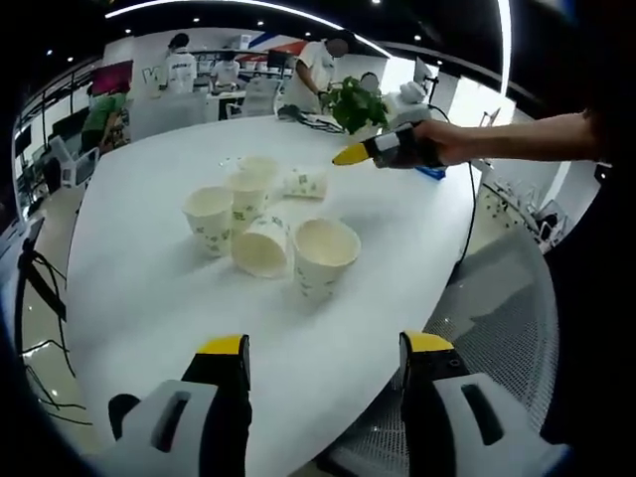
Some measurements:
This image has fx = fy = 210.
What is the Euclidean distance between the spot at 246,266 and the white tabletop seen at 160,298?

Straight line: 0.135 meters.

Looking at this photo, is the spot at 257,238 or the spot at 423,309 farther from where the picture was taken?

The spot at 423,309 lies farther out.

Is the white tabletop seen at 160,298 at a shallower depth than the spot at 419,342? (yes/no)

no

